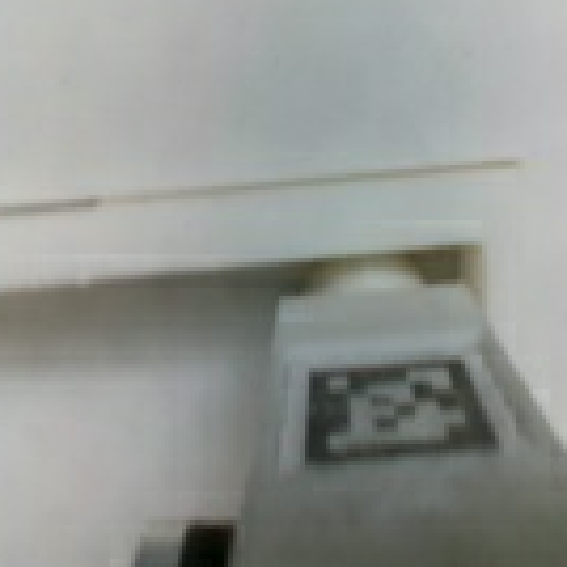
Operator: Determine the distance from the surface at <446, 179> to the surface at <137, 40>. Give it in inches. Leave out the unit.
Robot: 1.9
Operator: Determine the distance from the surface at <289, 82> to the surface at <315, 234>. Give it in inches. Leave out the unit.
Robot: 0.5
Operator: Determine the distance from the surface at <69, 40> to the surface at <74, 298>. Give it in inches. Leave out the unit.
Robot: 1.6
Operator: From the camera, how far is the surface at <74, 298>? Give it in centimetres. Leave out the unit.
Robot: 13.7
